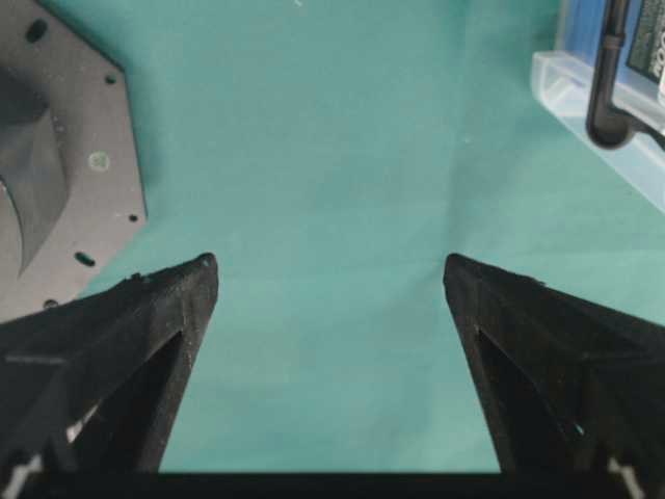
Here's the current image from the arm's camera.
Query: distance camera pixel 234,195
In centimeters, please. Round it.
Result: Around 40 cm
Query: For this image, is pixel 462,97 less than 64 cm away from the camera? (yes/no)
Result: Yes
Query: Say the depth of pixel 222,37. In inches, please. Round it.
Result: Around 14 in
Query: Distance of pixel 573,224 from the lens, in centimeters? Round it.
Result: Around 44 cm
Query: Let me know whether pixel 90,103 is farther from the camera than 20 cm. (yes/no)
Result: Yes
